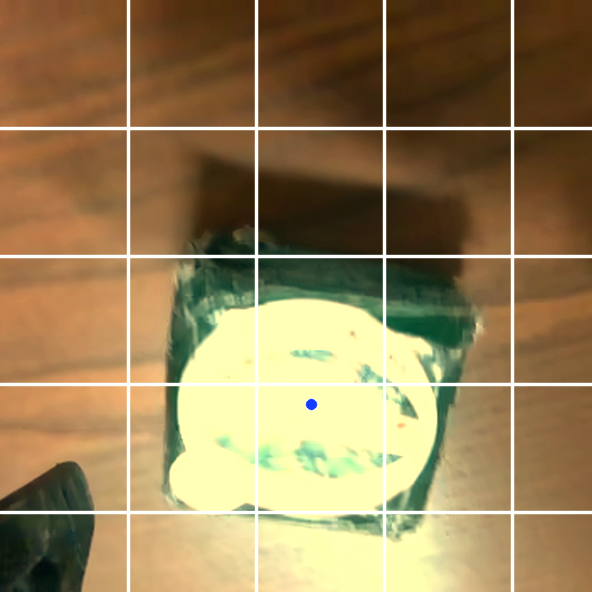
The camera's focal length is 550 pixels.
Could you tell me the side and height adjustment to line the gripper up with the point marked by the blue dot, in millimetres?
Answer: left: 4 mm and up: 7 mm
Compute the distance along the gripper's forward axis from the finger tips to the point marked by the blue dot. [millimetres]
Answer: approximately 18 mm
